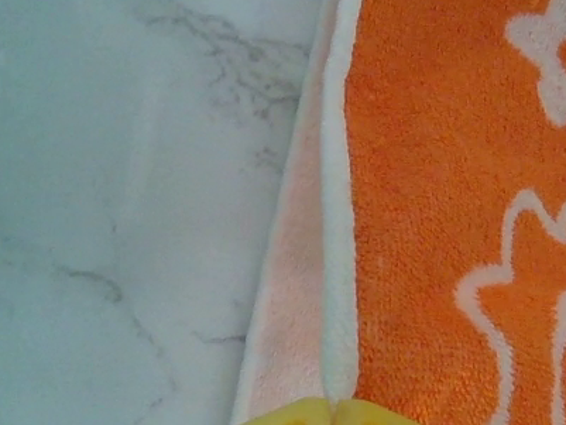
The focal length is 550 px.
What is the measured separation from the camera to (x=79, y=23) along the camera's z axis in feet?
0.524

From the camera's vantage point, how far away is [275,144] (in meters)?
0.170

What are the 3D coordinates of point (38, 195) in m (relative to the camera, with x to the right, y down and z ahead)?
(-0.065, -0.004, 0.154)

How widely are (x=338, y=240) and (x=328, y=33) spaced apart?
0.076m

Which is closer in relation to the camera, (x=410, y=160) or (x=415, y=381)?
(x=415, y=381)

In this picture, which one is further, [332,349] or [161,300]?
[161,300]

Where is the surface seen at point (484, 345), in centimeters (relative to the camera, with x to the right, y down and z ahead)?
(4.6, 3.0, 12.1)

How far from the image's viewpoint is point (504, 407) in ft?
0.369

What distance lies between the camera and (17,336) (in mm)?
150

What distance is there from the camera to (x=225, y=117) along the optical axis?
0.547 feet

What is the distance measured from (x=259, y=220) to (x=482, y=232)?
0.065 m

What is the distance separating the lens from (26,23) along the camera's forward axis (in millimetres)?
157

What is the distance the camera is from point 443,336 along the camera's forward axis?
0.120m

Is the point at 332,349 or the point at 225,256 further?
the point at 225,256

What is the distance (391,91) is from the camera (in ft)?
0.548

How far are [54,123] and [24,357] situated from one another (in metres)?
0.063

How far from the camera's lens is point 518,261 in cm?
15.1

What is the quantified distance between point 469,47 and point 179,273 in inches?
4.53

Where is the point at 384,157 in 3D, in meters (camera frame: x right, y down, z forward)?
(0.029, -0.015, 0.157)

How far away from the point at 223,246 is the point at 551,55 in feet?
0.422

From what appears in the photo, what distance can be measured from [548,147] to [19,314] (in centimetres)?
16.8
